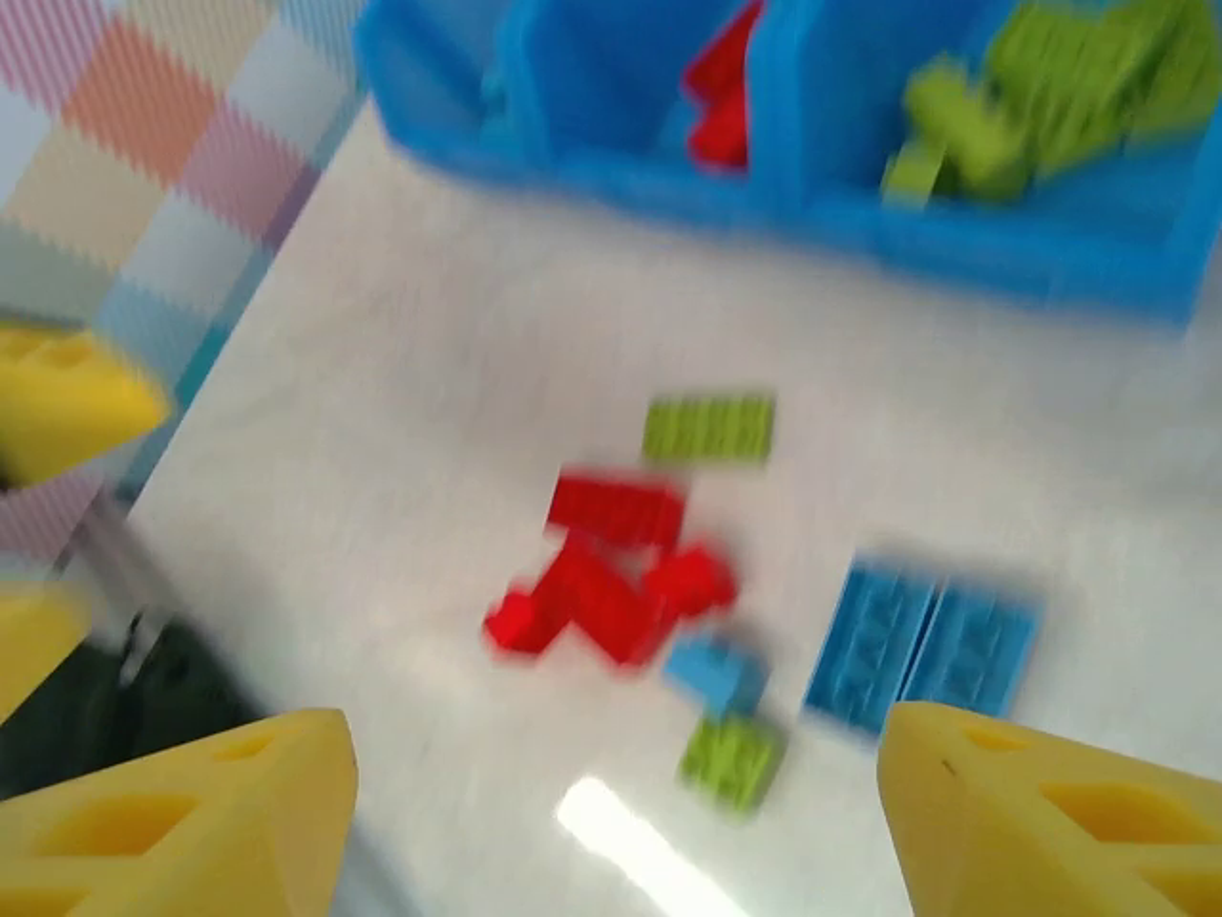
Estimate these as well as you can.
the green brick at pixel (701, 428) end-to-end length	6.4 cm.
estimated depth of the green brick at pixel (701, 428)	36.2 cm.
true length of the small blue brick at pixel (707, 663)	4.2 cm.
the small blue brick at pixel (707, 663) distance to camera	30.1 cm.
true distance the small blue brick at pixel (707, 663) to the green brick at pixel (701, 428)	11.5 cm.
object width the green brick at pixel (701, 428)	3.2 cm.
